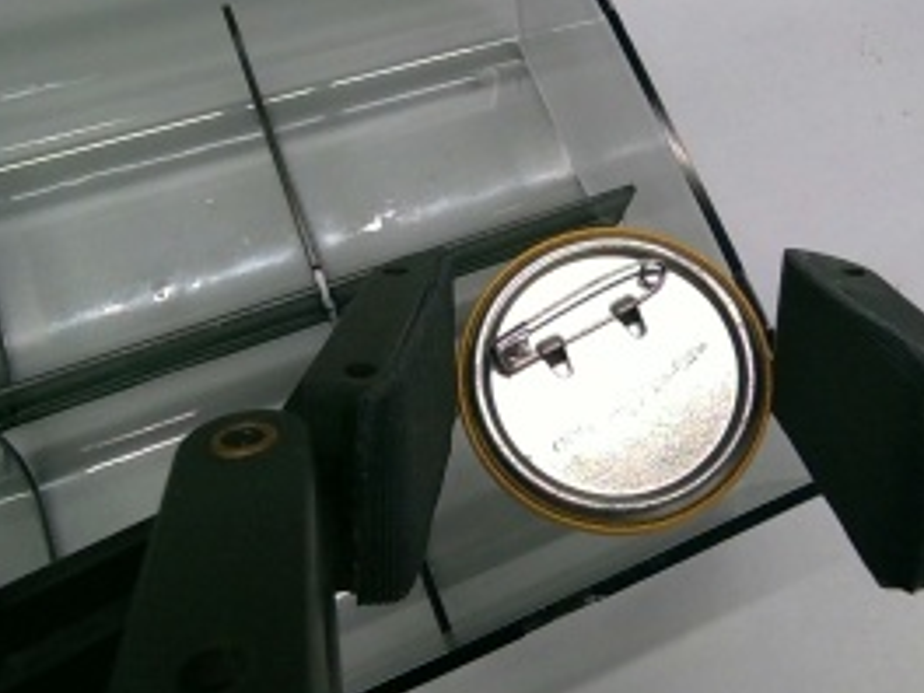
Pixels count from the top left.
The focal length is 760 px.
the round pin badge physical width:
4.0 centimeters.
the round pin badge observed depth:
9.7 centimeters.
